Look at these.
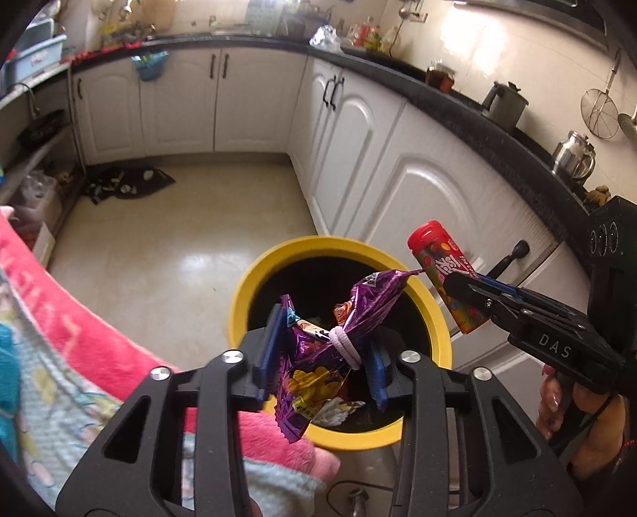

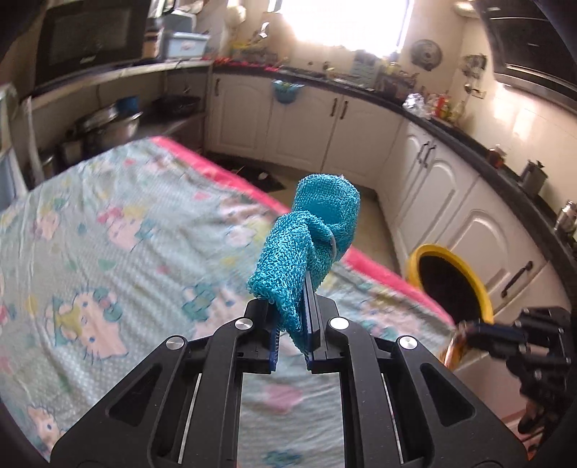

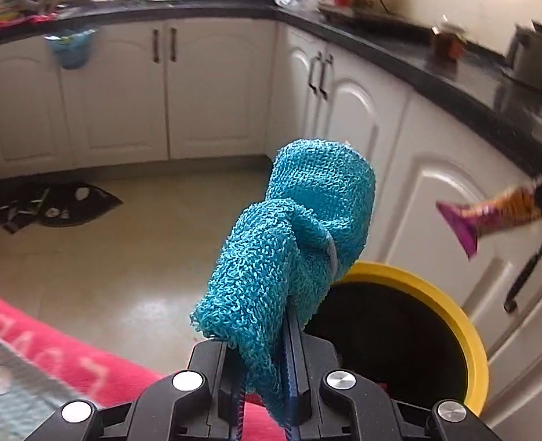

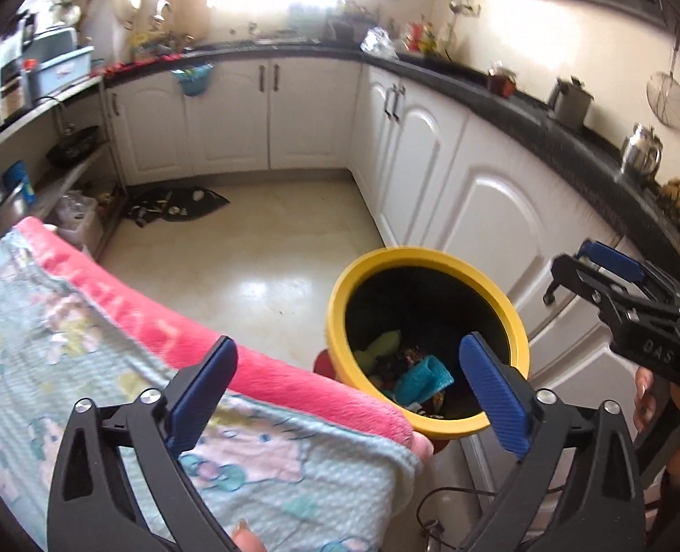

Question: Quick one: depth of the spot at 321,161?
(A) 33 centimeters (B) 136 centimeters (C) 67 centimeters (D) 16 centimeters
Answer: B

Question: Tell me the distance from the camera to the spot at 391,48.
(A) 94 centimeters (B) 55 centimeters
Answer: A

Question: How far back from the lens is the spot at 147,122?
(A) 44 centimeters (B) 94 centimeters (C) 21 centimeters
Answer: B

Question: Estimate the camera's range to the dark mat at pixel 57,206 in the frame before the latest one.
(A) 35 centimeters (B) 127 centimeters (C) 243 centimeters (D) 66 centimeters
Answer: B

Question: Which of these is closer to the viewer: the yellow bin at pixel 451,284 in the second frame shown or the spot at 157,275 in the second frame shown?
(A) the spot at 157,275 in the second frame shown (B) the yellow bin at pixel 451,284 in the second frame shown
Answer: A

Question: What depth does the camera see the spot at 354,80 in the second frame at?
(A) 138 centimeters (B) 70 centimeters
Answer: A

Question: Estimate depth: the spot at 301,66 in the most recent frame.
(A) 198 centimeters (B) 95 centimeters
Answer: B

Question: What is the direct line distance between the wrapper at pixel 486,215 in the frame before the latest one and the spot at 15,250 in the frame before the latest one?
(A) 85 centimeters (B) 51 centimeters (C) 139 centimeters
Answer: C

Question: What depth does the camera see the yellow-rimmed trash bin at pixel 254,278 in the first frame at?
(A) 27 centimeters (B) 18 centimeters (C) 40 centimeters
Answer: A

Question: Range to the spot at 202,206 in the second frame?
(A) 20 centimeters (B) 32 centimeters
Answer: B

